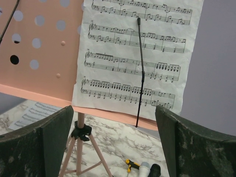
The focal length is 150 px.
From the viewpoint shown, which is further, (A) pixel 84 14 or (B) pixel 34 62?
(B) pixel 34 62

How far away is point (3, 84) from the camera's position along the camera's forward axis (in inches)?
12.01

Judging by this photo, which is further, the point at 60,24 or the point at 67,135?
the point at 60,24

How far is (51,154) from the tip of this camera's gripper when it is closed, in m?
0.07

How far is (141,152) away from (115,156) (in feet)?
0.45

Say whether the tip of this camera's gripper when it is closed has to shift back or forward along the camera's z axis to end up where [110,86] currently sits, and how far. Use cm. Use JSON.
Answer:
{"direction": "forward", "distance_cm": 13.7}

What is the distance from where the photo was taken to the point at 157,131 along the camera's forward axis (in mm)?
839

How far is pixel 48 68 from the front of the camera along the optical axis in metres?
0.29

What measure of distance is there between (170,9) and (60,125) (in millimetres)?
265

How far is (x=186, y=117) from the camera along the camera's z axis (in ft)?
2.39

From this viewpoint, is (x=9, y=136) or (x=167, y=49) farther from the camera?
(x=167, y=49)

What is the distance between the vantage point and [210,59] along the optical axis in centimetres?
57.5

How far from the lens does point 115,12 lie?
0.26 m

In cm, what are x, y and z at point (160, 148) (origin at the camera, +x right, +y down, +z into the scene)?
(22.4, 32.3, 78.5)

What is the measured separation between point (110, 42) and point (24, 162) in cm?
23.9

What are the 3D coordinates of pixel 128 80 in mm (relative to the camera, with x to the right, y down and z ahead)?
(18, -17, 283)

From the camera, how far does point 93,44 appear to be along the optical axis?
27.4cm

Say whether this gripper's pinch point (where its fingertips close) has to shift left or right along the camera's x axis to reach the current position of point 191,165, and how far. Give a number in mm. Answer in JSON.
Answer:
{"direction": "right", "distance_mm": 43}

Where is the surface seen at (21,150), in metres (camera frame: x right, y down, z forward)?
(-0.049, 0.030, 0.071)

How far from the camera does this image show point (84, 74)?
278mm

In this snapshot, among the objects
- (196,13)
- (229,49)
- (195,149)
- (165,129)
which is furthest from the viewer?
(229,49)

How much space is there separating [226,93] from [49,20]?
693mm

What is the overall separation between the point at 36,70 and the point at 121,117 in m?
0.20

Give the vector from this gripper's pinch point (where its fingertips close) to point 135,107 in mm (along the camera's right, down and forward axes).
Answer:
(39, 17, 139)

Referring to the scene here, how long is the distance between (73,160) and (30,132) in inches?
25.80

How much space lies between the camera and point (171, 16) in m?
0.26

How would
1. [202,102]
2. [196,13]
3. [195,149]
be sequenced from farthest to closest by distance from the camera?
1. [202,102]
2. [196,13]
3. [195,149]
